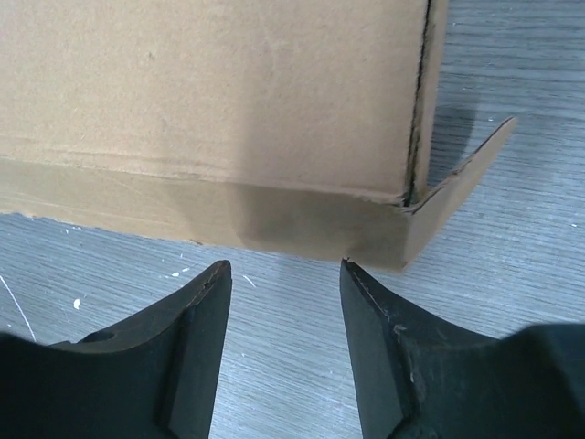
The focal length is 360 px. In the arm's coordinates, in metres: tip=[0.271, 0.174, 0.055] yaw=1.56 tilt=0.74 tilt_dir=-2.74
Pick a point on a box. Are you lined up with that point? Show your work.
Box: pixel (265, 125)
Going straight down, the gripper lands at: (289, 260)
Offset right in the picture ≈ 0.004 m
Offset up in the picture ≈ 0.055 m
Picture right, in the arm's axes = (cos(yaw), sin(yaw)) = (cos(1.56), sin(1.56)) = (0.011, 1.000)
Picture up, in the arm's axes = (-sin(yaw), cos(yaw)) = (-1.000, 0.011)
Move = offset right * picture right + offset up * picture up = 0.004 * (0.011, 1.000) + 0.055 * (-1.000, 0.011) = (-0.055, 0.005) m
New position = tip + move = (0.271, 0.174) + (-0.055, 0.005) = (0.216, 0.179) m
Length of the move = sqrt((-0.055)^2 + 0.005^2) = 0.055 m
Lined up (within 0.02 m)? 0.055 >= 0.02, so no
